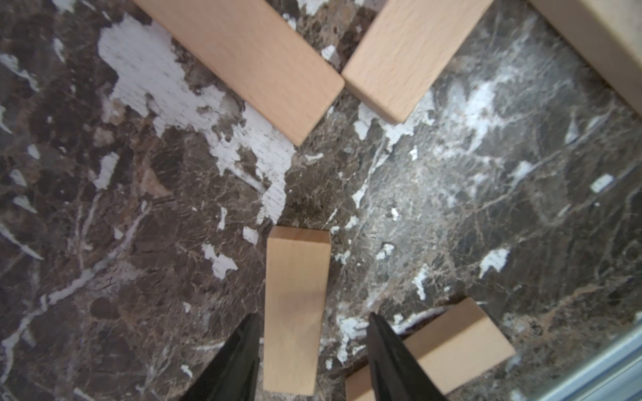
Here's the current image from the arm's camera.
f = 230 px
Q1. What's the distance from the claw tips to the plank near <237, 35>? Say it as you would aloud.
A1. eleven centimetres

Q2. Check whether the block near <297, 265> sits less than 6 centimetres away from the jaw tips.
A2. yep

